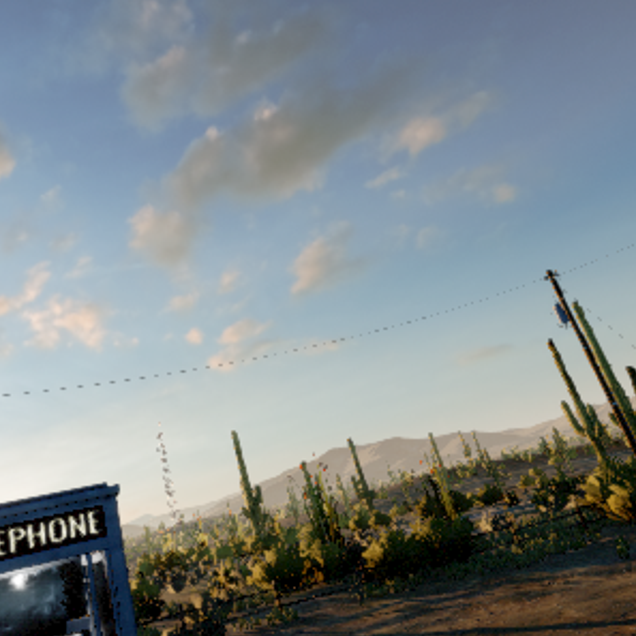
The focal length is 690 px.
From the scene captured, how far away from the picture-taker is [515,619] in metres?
14.0

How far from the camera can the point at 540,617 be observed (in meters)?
13.7

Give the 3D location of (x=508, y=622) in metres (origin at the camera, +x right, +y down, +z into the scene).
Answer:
(3.05, 5.14, 13.94)

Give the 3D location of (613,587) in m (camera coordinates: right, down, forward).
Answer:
(5.23, 4.84, 15.19)

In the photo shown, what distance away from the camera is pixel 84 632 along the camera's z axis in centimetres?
411

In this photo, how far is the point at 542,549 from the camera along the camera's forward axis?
73.8 feet

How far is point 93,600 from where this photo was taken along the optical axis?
360 centimetres

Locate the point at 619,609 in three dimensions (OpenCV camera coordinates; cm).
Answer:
(455, 447, 1303)

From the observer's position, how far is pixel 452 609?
1642cm

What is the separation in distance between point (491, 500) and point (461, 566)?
54.9 m

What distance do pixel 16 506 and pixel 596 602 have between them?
41.1 feet

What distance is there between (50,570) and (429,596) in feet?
53.3

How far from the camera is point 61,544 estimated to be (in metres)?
3.61

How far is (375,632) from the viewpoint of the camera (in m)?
15.5

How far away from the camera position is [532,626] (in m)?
13.2

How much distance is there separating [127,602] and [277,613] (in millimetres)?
17133
